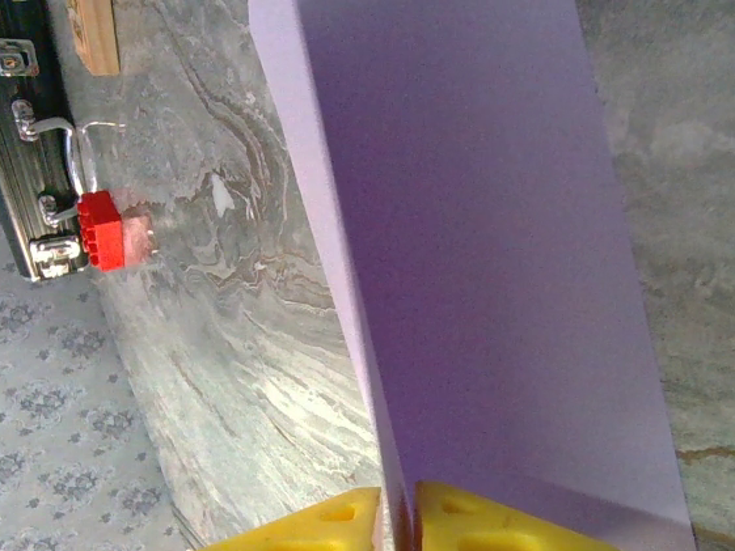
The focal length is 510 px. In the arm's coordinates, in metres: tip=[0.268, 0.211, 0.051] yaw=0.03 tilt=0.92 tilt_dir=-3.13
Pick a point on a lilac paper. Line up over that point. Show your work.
Lilac paper: at (442, 121)
Going straight down, the gripper lands at: (479, 460)
Gap right in the picture ≈ -0.020 m
Gap up in the picture ≈ 0.064 m
Picture right, in the arm's axes = (cos(yaw), sin(yaw)) = (cos(0.03), sin(0.03)) = (1.000, 0.030)
Picture up, in the arm's axes = (-sin(yaw), cos(yaw)) = (-0.030, 1.000)
Move = gap right × picture right + gap up × picture up = -0.020 × (1.000, 0.030) + 0.064 × (-0.030, 1.000) = (-0.022, 0.063) m
New position = tip + move = (0.268, 0.211) + (-0.022, 0.063) = (0.246, 0.274) m
Length of the move = √((-0.022)² + 0.063²) = 0.067 m
Lined up already (within 0.02 m)? 0.067 ≥ 0.02, so no
